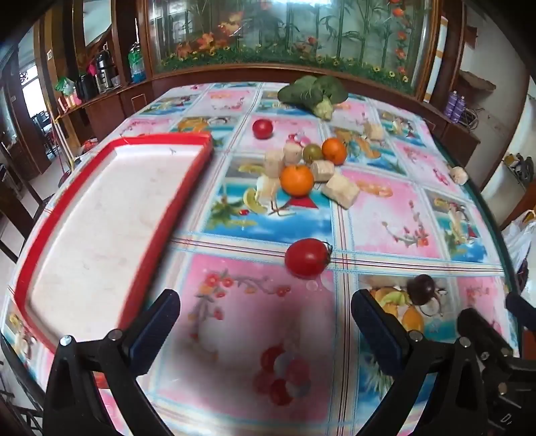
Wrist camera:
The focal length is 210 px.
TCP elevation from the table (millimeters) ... 24
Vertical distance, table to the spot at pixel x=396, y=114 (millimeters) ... 24
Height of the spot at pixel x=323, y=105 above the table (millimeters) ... 30
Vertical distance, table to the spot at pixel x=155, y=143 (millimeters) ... 17
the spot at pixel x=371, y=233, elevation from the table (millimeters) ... 0
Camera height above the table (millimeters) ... 150
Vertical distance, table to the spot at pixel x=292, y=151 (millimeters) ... 15
